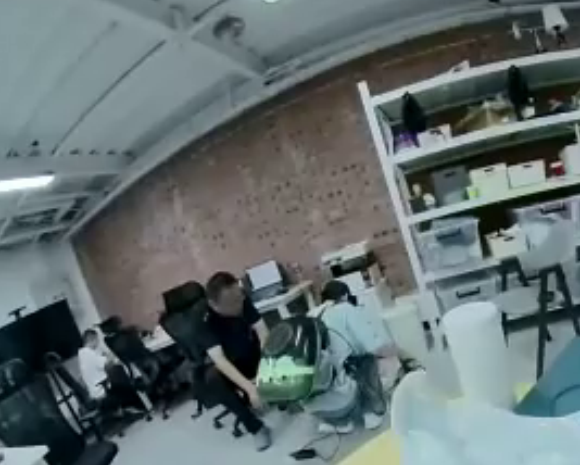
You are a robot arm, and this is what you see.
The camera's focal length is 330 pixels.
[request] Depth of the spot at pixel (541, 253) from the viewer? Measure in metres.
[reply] 1.520 m
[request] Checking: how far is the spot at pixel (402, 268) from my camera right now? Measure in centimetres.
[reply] 288.7 cm
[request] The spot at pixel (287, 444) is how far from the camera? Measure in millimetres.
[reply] 1807 mm
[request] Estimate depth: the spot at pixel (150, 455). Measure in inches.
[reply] 100.3 in
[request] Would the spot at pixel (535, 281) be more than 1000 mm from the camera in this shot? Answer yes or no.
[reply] yes
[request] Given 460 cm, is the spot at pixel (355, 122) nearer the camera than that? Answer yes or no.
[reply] yes
